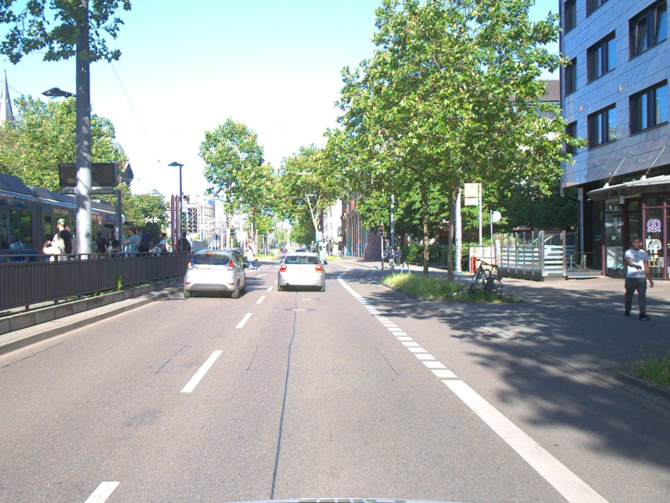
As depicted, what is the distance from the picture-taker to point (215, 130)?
183ft

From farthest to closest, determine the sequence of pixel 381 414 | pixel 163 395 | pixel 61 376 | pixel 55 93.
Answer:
1. pixel 55 93
2. pixel 61 376
3. pixel 163 395
4. pixel 381 414

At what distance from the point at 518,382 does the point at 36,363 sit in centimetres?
638

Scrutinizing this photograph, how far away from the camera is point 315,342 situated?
11.5 m

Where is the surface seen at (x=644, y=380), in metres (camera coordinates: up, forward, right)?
(-1.39, 7.75, 3.49)

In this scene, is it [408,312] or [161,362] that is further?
[408,312]

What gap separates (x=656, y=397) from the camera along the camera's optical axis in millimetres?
7252

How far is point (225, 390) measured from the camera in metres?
7.49

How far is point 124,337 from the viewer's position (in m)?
11.9

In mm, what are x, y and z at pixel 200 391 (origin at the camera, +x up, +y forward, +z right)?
(-1475, 7459, -1491)

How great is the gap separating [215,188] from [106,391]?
50.1 m

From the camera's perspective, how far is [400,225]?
72797 millimetres

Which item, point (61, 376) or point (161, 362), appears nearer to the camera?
point (61, 376)

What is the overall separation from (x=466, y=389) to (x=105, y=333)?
7.44 m

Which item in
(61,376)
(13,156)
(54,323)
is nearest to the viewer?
(61,376)

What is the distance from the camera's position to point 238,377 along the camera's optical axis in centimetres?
836

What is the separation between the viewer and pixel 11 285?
11157 mm

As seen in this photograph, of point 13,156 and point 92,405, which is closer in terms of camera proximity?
point 92,405

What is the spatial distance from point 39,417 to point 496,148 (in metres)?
18.6

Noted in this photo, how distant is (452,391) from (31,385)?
15.6ft

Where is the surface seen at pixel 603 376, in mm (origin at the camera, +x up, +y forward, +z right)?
(-1462, 8437, 3311)

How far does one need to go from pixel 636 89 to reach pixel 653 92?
0.89m

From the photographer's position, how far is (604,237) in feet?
94.6
